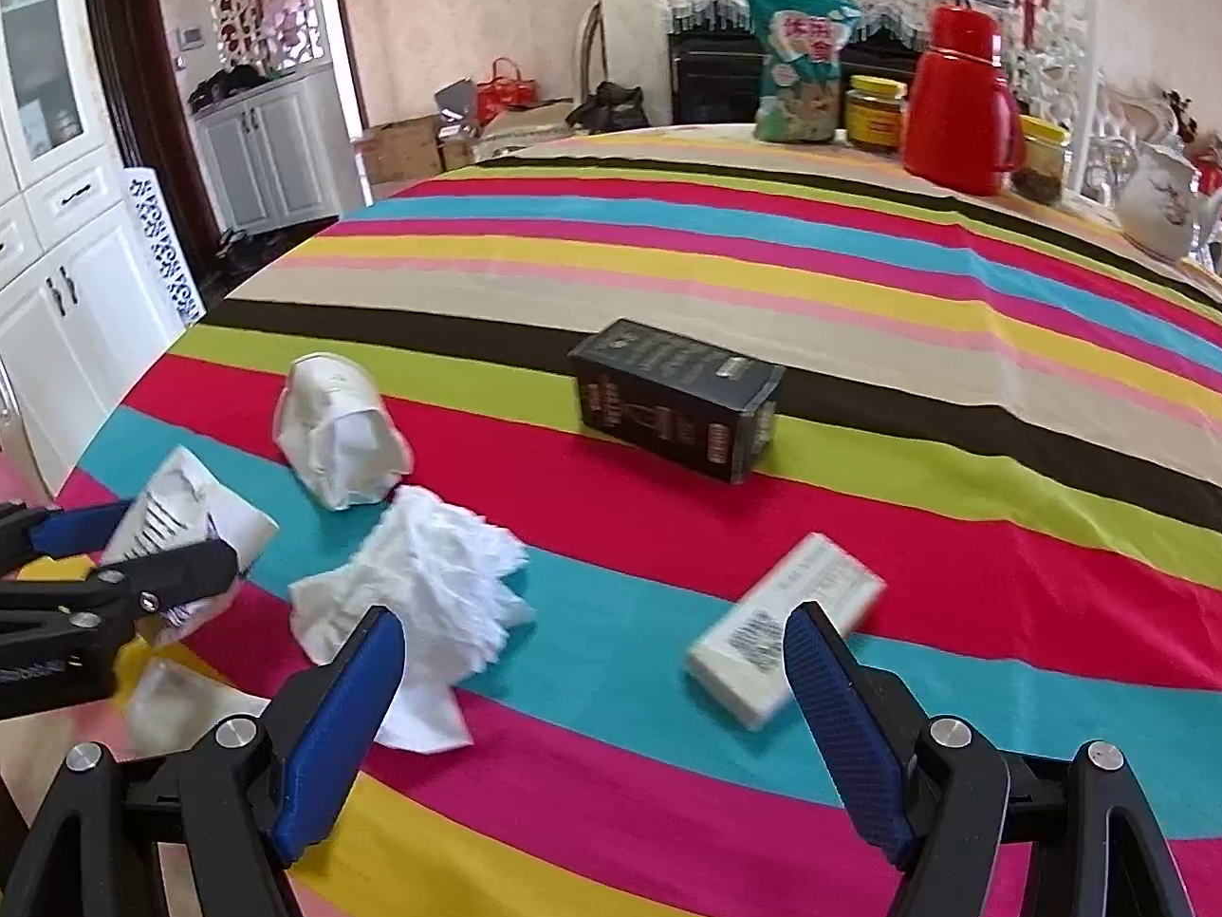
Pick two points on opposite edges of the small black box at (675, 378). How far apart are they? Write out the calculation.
Actual size ~ 5.2 cm
Opposite edges: (653, 450), (688, 338)
Size in pixels = sqrt((688 - 653)**2 + (450 - 338)**2) = 117 px
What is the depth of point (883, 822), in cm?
6.5
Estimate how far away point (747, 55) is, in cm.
174.6
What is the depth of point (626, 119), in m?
2.07
